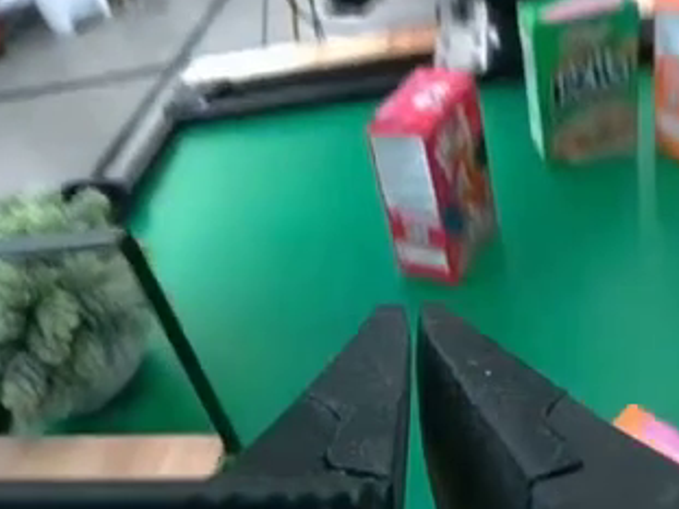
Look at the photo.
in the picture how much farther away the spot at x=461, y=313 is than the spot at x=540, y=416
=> roughly 381 millimeters
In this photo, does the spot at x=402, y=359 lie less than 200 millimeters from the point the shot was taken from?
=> yep
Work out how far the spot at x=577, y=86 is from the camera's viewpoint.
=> roughly 499 millimeters
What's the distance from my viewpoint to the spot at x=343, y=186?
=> roughly 592 millimeters
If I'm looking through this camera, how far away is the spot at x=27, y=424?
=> roughly 398 millimeters
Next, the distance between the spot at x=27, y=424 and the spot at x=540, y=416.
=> roughly 388 millimeters
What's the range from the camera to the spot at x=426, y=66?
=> roughly 713 millimeters
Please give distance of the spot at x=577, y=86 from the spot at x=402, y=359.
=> roughly 465 millimeters
